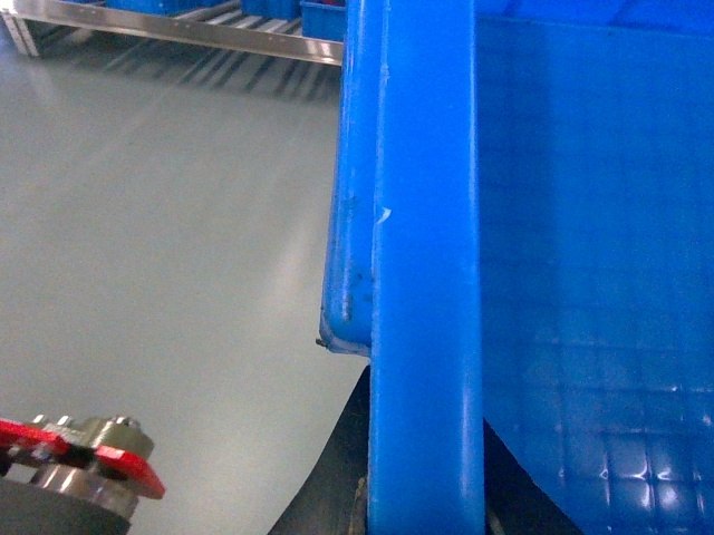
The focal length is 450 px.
The direct distance between the surface at [552, 287] and the surface at [421, 184] works out to 189 millimeters.
The image puts the surface at [664, 381] at a depth of 232 millimeters.
Out of the surface at [499, 312] and the surface at [321, 486], closest to the camera is the surface at [321, 486].
